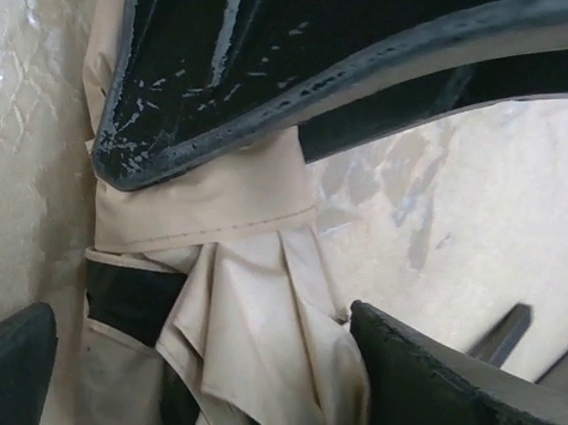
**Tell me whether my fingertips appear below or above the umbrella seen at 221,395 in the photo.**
above

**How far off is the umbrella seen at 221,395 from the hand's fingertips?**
42 millimetres

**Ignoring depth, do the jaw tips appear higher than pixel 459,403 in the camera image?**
yes

